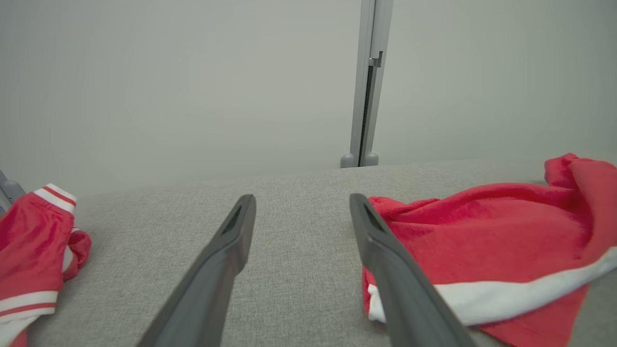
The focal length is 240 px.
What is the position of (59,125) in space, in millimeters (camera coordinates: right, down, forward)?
(-623, -148, 556)

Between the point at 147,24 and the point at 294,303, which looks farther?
the point at 147,24

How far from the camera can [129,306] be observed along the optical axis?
0.173m

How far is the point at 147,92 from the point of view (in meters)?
0.546

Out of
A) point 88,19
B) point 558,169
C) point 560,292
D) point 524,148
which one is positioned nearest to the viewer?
point 560,292

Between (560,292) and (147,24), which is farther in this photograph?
(147,24)

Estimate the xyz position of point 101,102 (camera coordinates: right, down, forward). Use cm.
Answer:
(-49.7, -19.6, 54.4)

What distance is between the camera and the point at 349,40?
1.784 feet

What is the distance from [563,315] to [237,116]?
24.94 inches

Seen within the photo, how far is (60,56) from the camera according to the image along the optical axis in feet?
1.585

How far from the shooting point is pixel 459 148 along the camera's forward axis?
727mm

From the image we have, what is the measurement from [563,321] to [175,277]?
282mm

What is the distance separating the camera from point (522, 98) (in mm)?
658

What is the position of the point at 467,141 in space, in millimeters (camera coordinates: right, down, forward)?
(486, -133, 717)

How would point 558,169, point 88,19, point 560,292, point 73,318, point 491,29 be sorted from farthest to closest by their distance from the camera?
point 491,29
point 88,19
point 558,169
point 73,318
point 560,292

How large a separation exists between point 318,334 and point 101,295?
0.574ft

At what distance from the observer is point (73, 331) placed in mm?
156

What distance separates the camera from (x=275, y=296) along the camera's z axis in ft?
0.581

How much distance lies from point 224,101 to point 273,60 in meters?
0.154

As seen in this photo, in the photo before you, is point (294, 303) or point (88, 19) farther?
point (88, 19)

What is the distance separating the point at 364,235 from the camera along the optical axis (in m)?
0.087

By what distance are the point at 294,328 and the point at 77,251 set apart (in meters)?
0.207

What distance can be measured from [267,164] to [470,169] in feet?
1.608
